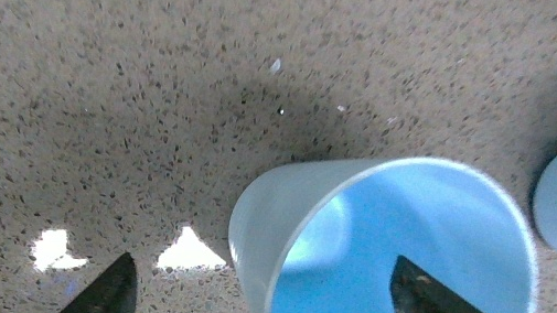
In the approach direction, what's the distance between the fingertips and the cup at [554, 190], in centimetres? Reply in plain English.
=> The approach depth from the fingertips to the cup at [554, 190] is about 9.6 cm.
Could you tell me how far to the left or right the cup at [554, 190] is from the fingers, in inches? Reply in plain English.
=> The side-to-side move that centers the gripper on the cup at [554, 190] is 5.7 in to the right.
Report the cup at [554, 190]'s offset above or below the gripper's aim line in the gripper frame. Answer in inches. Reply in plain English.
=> The up/down move of the end effector in its own frame that lines it up with the cup at [554, 190] is 1.3 in down.
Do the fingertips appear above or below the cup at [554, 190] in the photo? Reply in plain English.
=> In the photo, the fingertips are below the cup at [554, 190].
